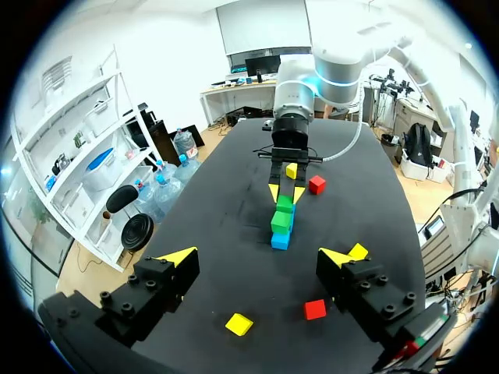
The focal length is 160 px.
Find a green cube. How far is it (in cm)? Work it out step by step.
Pixel: (281, 220)
Edges: (279, 233), (282, 212)
Size in the image = √((282 − 279)² + (233 − 212)²) = 21 px
Physical size ≈ 3.9 cm
Depth = focal length × physical size ÷ size in the image = 160 × 3.9 ÷ 21 = 29.7 cm
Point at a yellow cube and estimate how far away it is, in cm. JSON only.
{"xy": [238, 323], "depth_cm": 19.3}
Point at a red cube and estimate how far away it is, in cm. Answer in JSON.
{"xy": [314, 308], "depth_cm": 19.4}
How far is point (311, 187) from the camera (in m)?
0.399
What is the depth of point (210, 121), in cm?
291.1
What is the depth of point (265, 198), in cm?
41.6
